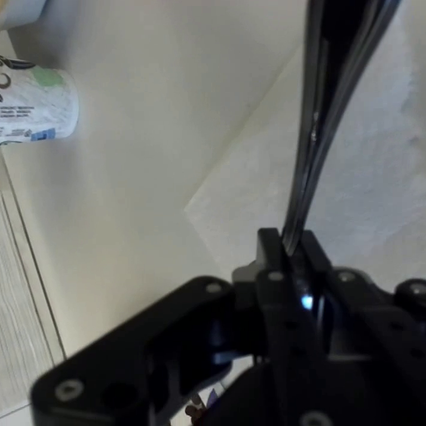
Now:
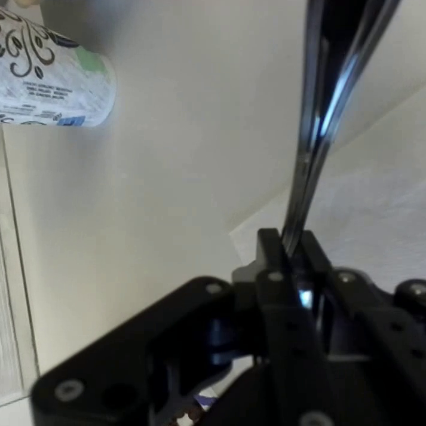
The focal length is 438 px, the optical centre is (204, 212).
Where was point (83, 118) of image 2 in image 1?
[53, 130]
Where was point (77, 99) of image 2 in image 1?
[42, 114]
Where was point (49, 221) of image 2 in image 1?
[52, 228]
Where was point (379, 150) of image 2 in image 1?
[287, 103]
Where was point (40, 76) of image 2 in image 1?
[0, 100]
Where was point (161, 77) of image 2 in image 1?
[109, 78]
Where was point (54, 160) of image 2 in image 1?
[45, 173]
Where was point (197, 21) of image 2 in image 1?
[127, 19]
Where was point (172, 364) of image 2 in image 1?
on the gripper
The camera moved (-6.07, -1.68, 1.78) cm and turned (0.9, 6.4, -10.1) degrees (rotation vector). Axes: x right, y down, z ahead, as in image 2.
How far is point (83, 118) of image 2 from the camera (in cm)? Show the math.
In image 1: (53, 130)
Lens distortion: small
With the camera's turn undone = (53, 130) rotated by (-0.9, -6.4, 10.1) degrees = (14, 103)
Parallax in x = 14 - 83 = -69 px
Pixels from centre = 14 - 204 = -190 px
Depth = (focal length × move right - pixels from centre × move ahead) / parallax = (438 × (-6.07) - (-190) × 1.78) / (-69) = (-2658.66 - (-338.2)) / (-69) = -2320.46 / (-69) = 33.6 cm
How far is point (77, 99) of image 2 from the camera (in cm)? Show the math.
In image 1: (42, 114)
Lens distortion: small
With the camera's turn undone = (42, 114) rotated by (-0.9, -6.4, 10.1) degrees = (5, 84)
Parallax in x = 5 - 77 = -72 px
Pixels from centre = 5 - 204 = -199 px
Depth = (focal length × move right - pixels from centre × move ahead) / parallax = (438 × (-6.07) - (-199) × 1.78) / (-72) = (-2658.66 - (-354.22)) / (-72) = -2304.44 / (-72) = 32.0 cm
